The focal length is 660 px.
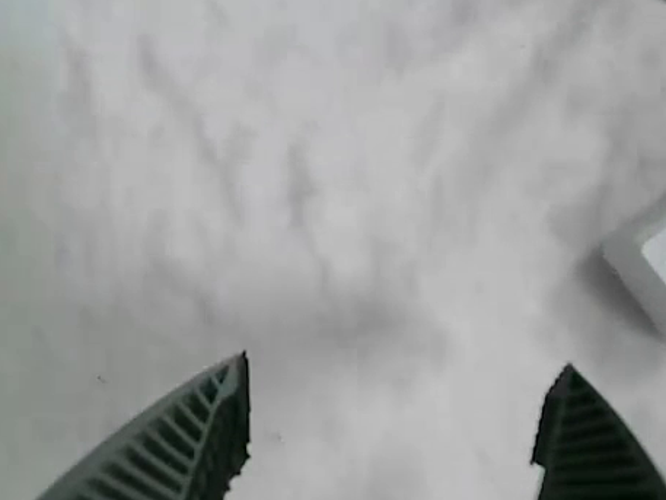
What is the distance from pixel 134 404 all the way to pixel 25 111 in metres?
0.076

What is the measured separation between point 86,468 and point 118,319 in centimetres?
6.7

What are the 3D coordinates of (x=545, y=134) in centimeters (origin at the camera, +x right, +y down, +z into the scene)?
(4.6, -2.5, 14.9)

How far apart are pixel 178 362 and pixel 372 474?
51 millimetres

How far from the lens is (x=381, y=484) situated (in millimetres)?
151

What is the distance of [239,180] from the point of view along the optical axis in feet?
0.501

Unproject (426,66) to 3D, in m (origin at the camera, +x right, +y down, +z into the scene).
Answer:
(0.021, -0.041, 0.150)

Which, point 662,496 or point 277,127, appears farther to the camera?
point 277,127

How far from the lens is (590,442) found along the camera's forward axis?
100mm

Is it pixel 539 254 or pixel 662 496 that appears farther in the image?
pixel 539 254

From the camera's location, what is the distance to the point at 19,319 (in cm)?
15.6

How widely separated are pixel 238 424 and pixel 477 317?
61mm

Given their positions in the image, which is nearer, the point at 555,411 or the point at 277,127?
the point at 555,411

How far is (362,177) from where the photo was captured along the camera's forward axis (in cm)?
15.1

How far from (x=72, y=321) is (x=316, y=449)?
0.215 feet

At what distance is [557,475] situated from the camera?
0.096 metres

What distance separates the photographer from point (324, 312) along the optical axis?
152mm

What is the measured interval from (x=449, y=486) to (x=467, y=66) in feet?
0.304

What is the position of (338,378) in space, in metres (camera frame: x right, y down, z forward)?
(0.001, 0.029, 0.152)

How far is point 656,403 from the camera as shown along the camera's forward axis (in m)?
0.148

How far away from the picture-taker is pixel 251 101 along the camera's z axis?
15.3cm
